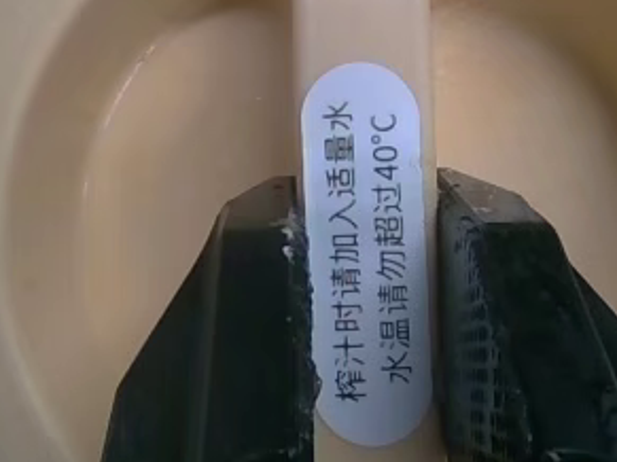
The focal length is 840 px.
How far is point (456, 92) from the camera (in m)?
0.113
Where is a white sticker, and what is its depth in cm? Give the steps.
Position in the image: (363, 251)
Opposite edges: (358, 63), (376, 447)
Apparent span = sqrt((376 - 358)^2 + (447 - 63)^2) = 384 px
Physical span ≈ 4.1 cm
Depth = focal length * physical span / apparent span = 840 * 4.1 / 384 = 9.0 cm
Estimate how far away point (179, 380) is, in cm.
6.7
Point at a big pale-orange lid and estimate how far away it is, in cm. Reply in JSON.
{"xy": [325, 45], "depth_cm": 9.6}
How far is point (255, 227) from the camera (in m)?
0.080
